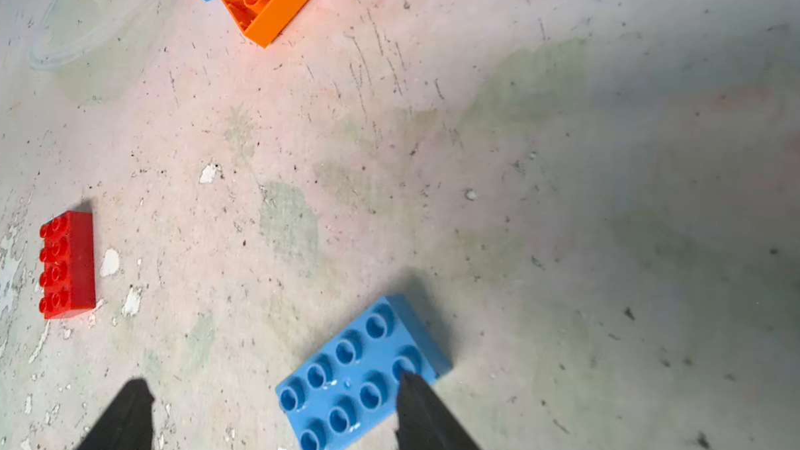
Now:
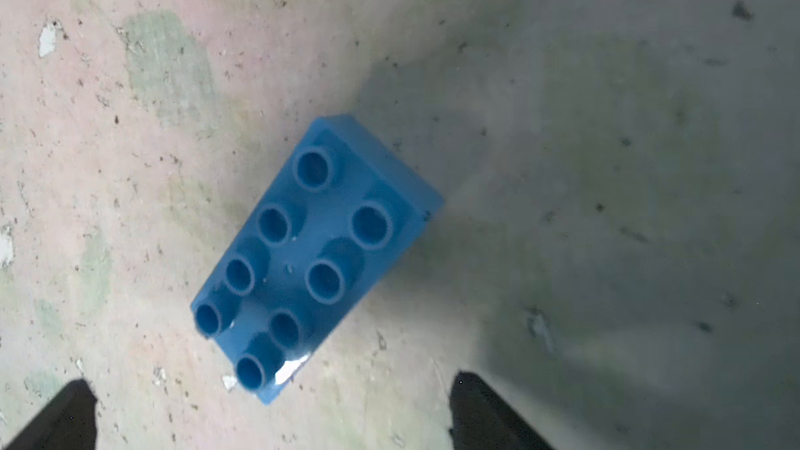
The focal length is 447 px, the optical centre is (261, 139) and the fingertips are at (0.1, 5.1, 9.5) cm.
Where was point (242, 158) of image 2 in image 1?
[326, 298]
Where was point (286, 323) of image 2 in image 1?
[339, 417]
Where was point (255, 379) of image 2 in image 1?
[312, 448]
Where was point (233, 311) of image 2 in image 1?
[305, 399]
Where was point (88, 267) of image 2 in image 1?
[195, 337]
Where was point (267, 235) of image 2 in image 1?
[339, 358]
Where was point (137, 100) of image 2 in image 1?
[263, 236]
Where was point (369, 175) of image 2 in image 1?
[408, 339]
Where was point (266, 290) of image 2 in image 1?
[330, 392]
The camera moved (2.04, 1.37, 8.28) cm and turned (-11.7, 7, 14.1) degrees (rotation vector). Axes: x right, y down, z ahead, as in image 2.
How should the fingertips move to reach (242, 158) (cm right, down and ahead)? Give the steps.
In image 1: (326, 298)
Lens distortion: small
Without the rotation = (326, 298) rotated by (11.7, -7, -14.1) degrees = (293, 188)
Parallax in x = 293 − 242 = 51 px
Pixels from centre = 293 − 261 = 32 px
Depth = (focal length × move right − pixels from centre × move ahead) ÷ parallax = (447 × 2.04 − 32 × 8.28) ÷ 51 = (911.88 − 264.96) ÷ 51 = 646.92 ÷ 51 = 12.7 cm
Right of the camera = (x − centre x) × depth ÷ focal length = (242 − 261) × 12.7 ÷ 447 = -0.5 cm
Down from the camera = (y − centre y) × depth ÷ focal length = (158 − 139) × 12.7 ÷ 447 = 0.5 cm
Offset = (right, down, depth) − fingertips = (-0.5, 0.5, 12.7) − (0.1, 5.1, 9.5) = (-0.6, -4.6, 3.2) cm
Between the fingers? no
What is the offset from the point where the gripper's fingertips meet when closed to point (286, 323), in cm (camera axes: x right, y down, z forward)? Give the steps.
In image 1: (339, 417)
Lens distortion: small, but non-square pixels can throw off triangulation
Depth ≈ 10.5 cm
Right of the camera ≈ 0.6 cm
Down from the camera ≈ 4.0 cm
Offset = (right, down, depth) − fingertips = (0.6, 4.0, 10.5) − (0.1, 5.1, 9.5) = (0.5, -1.1, 1.0) cm
Between the fingers? maybe
